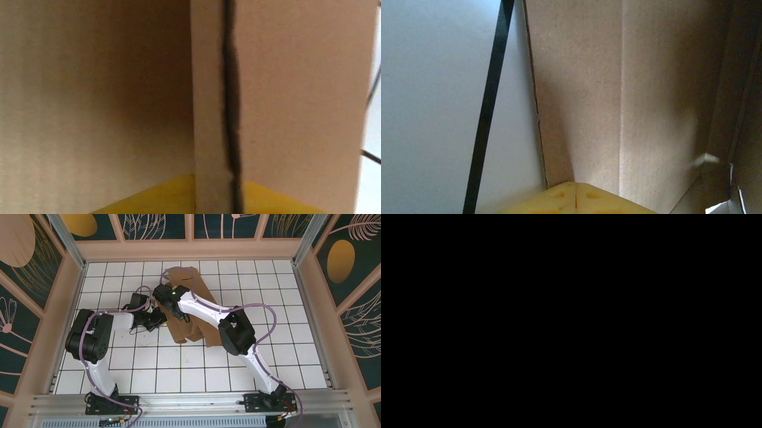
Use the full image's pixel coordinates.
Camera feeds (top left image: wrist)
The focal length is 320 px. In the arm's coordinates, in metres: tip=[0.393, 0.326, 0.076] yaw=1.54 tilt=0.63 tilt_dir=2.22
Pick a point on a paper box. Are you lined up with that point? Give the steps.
Paper box: pixel (59, 37)
Going straight down, the gripper lands at: (136, 140)
Gap right in the picture ≈ -0.031 m
Gap up in the picture ≈ 0.047 m
Picture right, in the arm's axes = (cos(yaw), sin(yaw)) = (cos(1.54), sin(1.54)) = (0.031, 1.000)
Picture up, in the arm's axes = (-sin(yaw), cos(yaw)) = (-1.000, 0.031)
Move = gap right · picture right + gap up · picture up = -0.031 · (0.031, 1.000) + 0.047 · (-1.000, 0.031) = (-0.048, -0.030) m
Target = tip + move = (0.393, 0.326) + (-0.048, -0.030) = (0.345, 0.296) m
Distance to move = √((-0.048)² + (-0.030)²) = 0.057 m
Lined up (within 0.02 m)? 0.057 ≥ 0.02, so no
